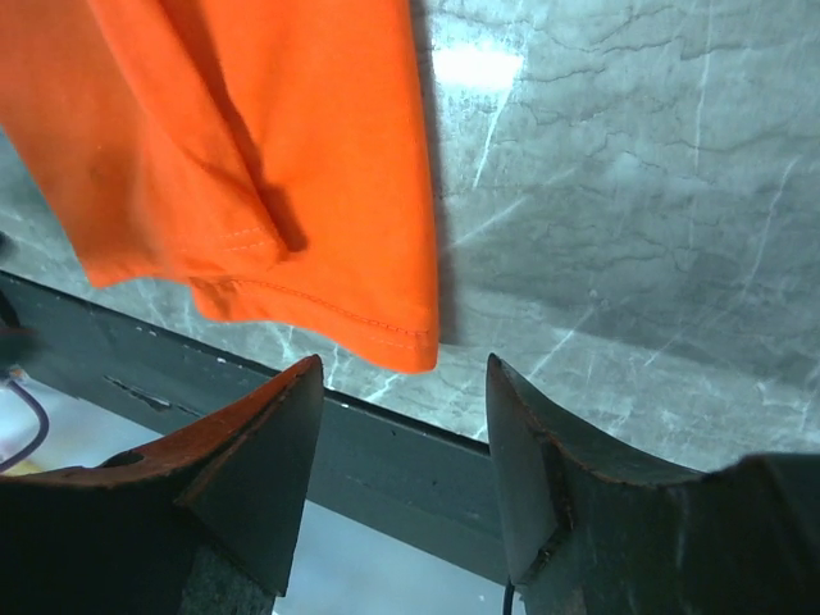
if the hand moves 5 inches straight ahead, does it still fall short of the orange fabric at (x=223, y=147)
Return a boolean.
False
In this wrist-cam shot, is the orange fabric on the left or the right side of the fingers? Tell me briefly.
Left.
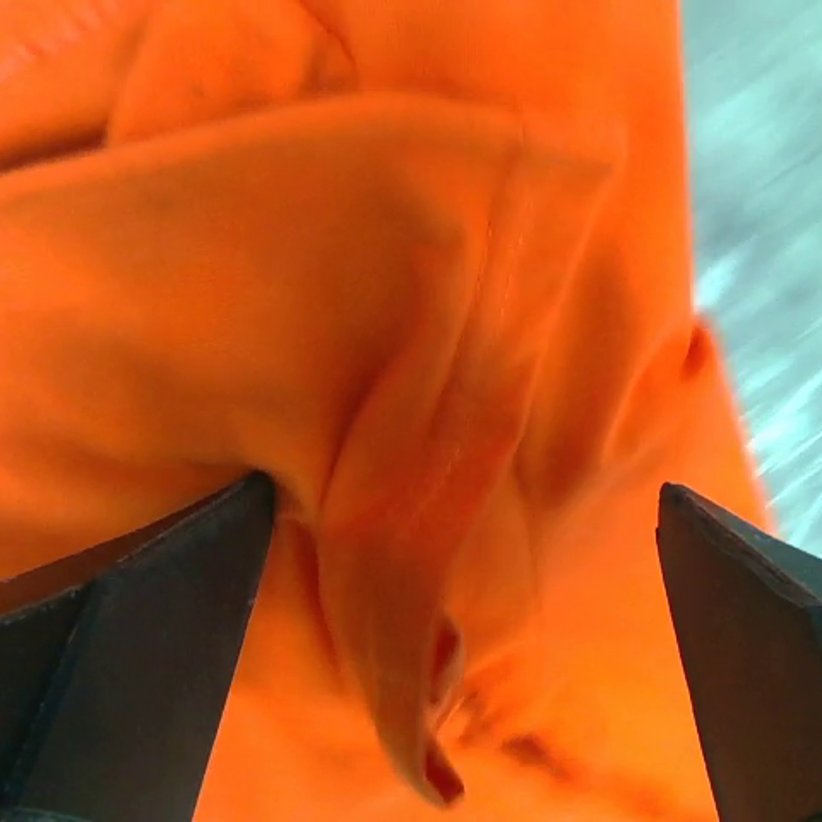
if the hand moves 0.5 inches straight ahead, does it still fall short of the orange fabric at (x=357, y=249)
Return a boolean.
True
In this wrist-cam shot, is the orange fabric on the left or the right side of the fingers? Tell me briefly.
Left.
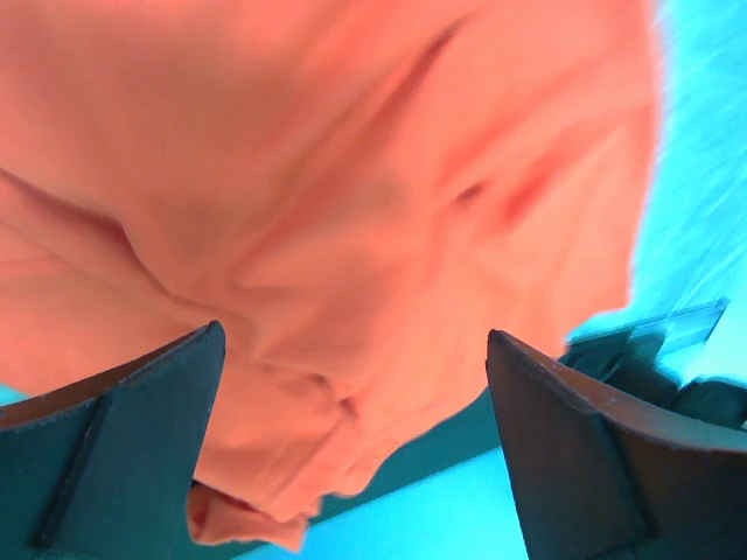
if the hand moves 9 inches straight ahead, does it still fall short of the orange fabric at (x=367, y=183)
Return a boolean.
False
